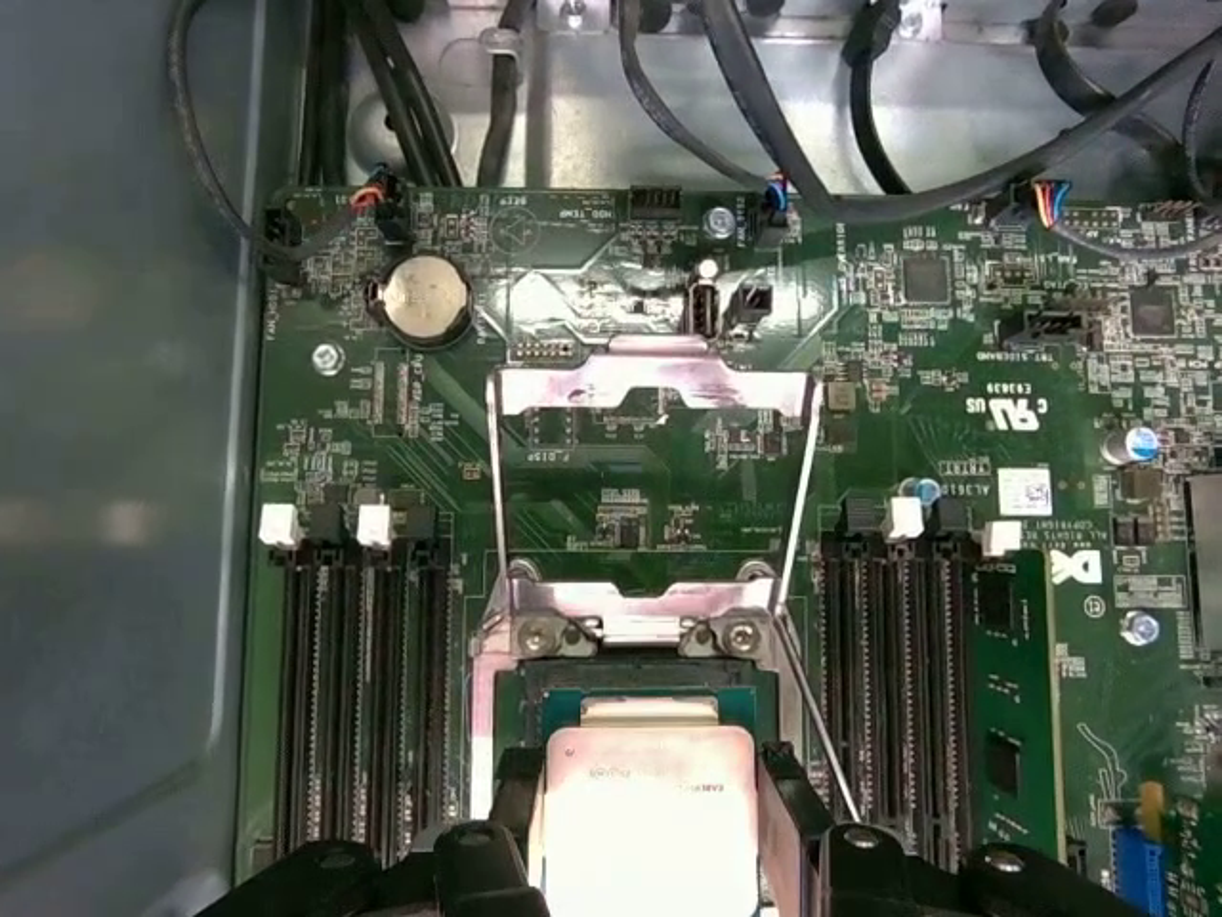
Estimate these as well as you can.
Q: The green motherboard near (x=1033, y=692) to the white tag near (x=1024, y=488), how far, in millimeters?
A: Just about 54 millimeters.
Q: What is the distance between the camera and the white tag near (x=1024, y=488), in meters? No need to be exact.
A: About 0.18 meters.
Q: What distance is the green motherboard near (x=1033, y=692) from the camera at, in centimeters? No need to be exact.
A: The camera is 15 centimeters from the green motherboard near (x=1033, y=692).
